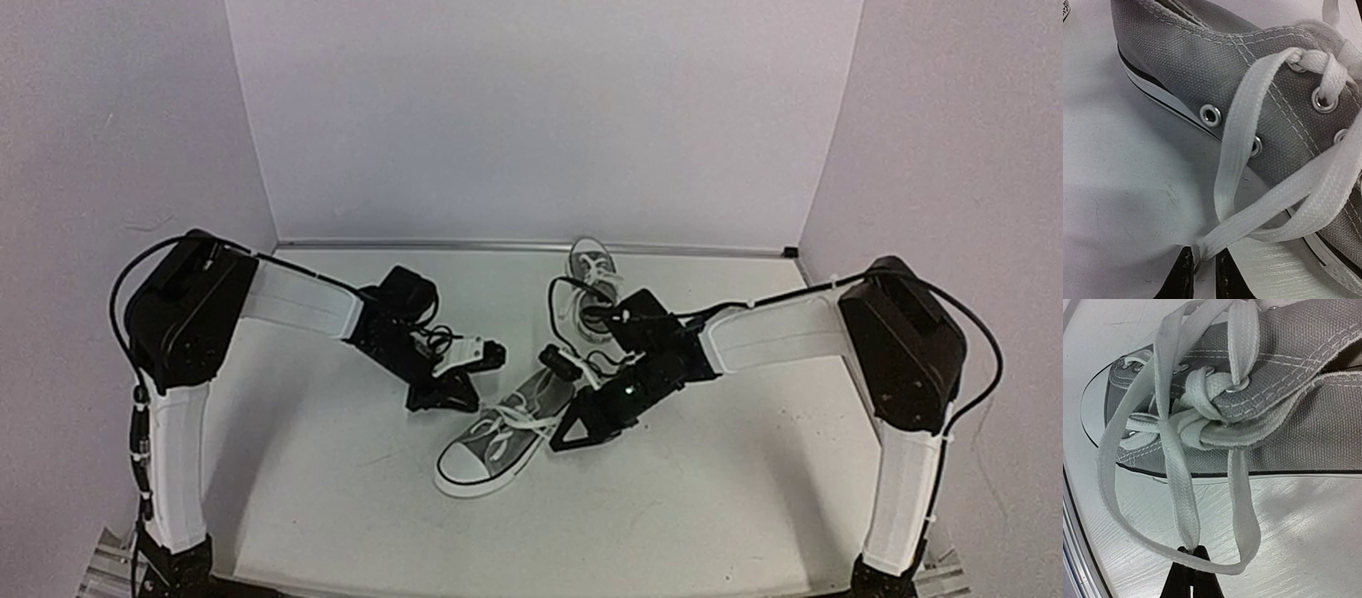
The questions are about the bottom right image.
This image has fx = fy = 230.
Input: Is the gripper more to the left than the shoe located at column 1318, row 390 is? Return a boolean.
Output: true
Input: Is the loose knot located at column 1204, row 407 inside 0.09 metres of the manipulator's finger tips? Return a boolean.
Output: true
